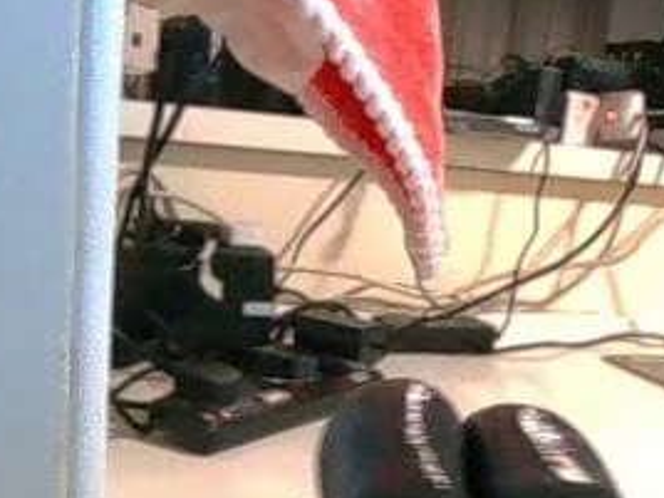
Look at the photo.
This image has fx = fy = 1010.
Q1. Find the depth of point (548, 362).
(A) 212.3 cm
(B) 100.3 cm
A1. (B) 100.3 cm

Q2. Point (221, 281) to point (26, 313), how far?
(A) 58.6 cm
(B) 99.1 cm
A2. (A) 58.6 cm

Q3. Tell me which of point (546, 192) and point (221, 281) sits nearer to the lens.
(A) point (221, 281)
(B) point (546, 192)
A3. (A) point (221, 281)

